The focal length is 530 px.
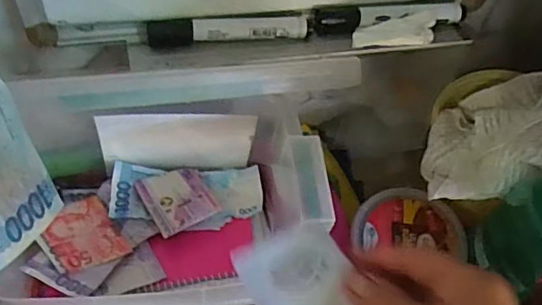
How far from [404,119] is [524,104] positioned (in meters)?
0.174

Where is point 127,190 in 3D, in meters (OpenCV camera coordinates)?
(-0.148, 0.039, 0.535)

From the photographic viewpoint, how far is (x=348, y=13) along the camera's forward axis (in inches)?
18.48

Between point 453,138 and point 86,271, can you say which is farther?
point 453,138

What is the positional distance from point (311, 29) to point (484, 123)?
18.6cm

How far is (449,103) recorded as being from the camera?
588mm

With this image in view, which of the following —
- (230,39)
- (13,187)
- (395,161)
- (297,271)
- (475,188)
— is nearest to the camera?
(13,187)

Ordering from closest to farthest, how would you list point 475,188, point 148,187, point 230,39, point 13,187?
point 13,187 → point 230,39 → point 475,188 → point 148,187

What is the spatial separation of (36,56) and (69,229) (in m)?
0.164

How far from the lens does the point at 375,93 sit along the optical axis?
0.617m

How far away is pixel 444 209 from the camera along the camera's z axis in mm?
570

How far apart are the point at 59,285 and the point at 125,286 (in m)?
0.057

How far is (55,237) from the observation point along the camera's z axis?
48.4 cm

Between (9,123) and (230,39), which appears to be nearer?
(9,123)

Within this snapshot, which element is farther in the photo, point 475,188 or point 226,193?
point 226,193

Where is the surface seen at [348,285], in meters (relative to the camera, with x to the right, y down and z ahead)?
(0.045, 0.078, 0.308)

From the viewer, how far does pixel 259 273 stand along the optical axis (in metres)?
0.295

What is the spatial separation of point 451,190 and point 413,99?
0.163 meters

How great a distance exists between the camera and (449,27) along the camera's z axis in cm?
49.2

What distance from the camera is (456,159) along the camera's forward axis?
49.9cm

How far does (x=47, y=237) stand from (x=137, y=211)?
0.286 ft

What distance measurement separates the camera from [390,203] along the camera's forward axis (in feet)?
1.878

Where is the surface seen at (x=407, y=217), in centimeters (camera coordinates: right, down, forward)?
(14.4, 6.9, 56.7)
